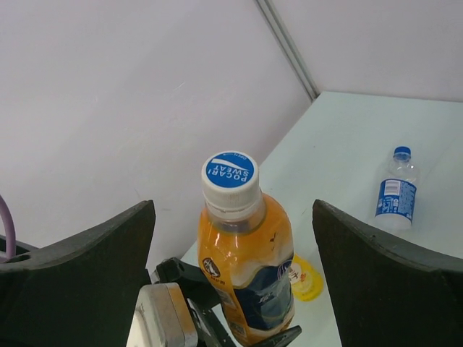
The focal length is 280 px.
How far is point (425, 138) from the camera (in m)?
0.603
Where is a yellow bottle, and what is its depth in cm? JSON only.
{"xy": [306, 280], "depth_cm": 49.8}
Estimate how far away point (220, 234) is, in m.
0.158
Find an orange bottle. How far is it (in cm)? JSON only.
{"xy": [244, 236], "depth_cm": 15.5}
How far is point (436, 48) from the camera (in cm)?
55.2
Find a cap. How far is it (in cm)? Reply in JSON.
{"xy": [232, 193], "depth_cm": 13.2}
